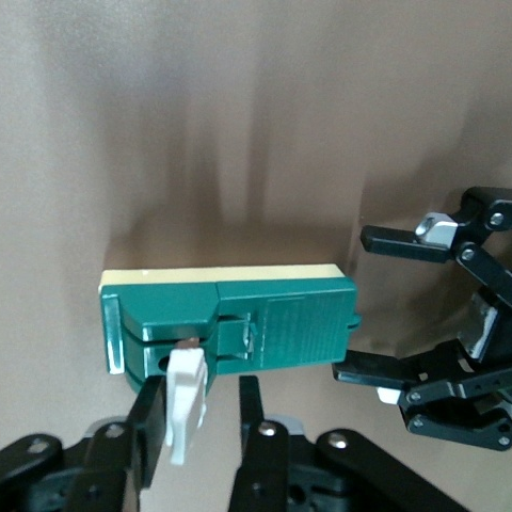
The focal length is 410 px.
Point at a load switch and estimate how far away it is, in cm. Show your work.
Location: (186, 397)
Opposite edges: (184, 459), (187, 348)
Size in the image = sqrt((187 - 184)^2 + (459 - 348)^2) = 111 px
True size ≈ 4.0 cm
Depth = focal length * true size / size in the image = 410 * 4.0 / 111 = 14.8 cm
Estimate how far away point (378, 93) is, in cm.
18.6
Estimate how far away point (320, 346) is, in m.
0.205
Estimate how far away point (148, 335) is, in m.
0.167
